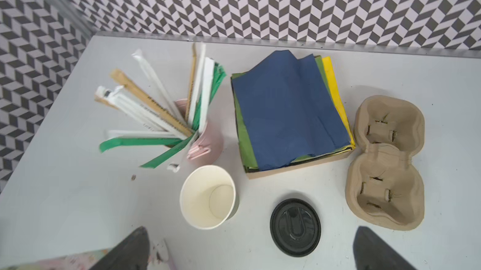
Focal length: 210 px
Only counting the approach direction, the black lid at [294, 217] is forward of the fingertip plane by 18.7 centimetres.
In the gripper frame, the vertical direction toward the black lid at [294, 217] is down.
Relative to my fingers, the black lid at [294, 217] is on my right.
